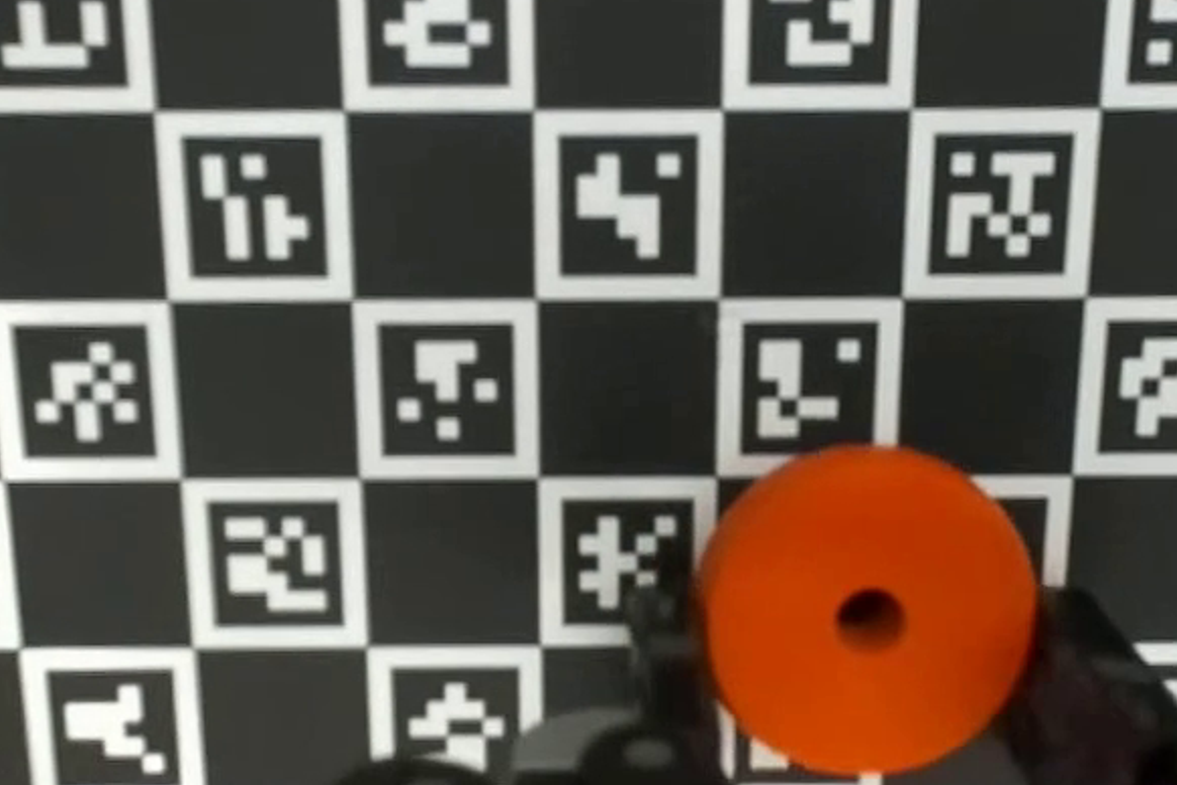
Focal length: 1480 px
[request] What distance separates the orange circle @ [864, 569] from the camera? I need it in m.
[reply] 0.157 metres
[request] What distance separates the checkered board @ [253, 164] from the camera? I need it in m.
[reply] 0.156 metres
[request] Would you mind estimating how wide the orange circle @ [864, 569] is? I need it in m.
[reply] 0.036 metres
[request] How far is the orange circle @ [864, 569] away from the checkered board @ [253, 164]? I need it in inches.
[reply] 3.0 inches
